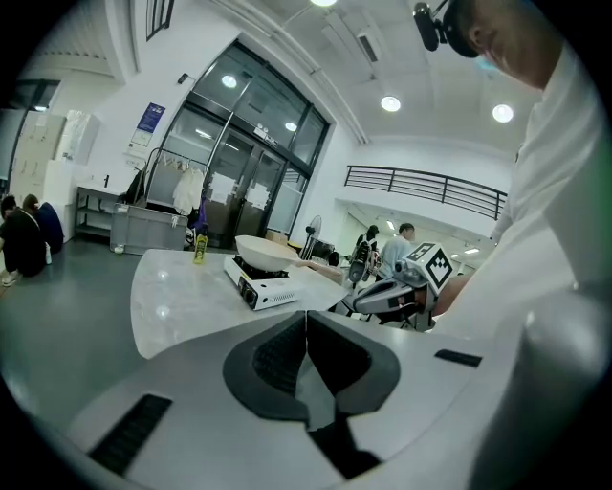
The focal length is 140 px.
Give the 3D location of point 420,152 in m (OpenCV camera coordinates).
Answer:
(3.408, -2.682, 3.200)

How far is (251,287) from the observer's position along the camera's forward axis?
0.489 metres

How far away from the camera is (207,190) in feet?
7.859

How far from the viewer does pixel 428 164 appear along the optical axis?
9.998ft

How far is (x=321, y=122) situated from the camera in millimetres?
3792

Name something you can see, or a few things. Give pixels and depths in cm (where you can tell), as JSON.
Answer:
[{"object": "cream pan", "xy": [266, 252]}, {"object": "pale marble bench", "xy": [176, 300], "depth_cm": 34.8}, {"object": "white sleeve", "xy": [549, 250]}, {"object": "white stove", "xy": [264, 288], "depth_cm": 50.7}, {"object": "yellow bottle", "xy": [201, 246], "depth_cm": 61.0}]

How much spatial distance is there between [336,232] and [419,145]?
13.378 ft

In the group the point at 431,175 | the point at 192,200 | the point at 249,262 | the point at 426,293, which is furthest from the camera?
the point at 431,175

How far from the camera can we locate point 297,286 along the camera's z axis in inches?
24.98

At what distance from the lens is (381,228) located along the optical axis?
6151mm

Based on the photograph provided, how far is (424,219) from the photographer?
3.309 m

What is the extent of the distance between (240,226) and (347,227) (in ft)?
14.355

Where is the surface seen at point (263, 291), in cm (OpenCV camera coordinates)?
(-15.0, 17.4, 48.9)

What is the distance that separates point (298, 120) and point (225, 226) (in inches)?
134.41

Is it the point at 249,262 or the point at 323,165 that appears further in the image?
the point at 323,165

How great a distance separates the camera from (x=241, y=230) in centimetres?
317.3

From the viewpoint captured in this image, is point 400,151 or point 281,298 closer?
point 281,298

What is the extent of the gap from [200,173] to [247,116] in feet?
5.647
